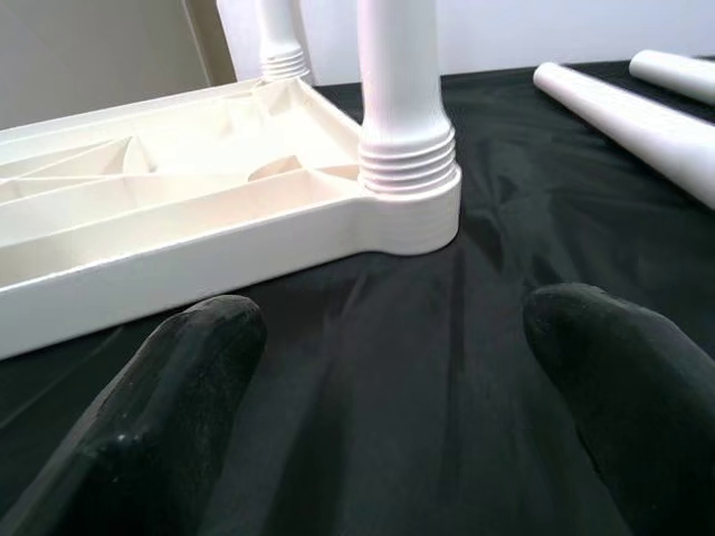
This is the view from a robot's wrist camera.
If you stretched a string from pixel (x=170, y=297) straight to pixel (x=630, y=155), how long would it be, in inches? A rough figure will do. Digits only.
11

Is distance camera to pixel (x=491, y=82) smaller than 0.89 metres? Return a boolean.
True

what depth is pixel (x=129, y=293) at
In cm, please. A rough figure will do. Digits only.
20

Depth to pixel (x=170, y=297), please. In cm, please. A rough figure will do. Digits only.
21

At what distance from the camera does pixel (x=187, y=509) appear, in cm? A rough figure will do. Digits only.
7

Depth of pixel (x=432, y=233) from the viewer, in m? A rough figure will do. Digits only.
0.22

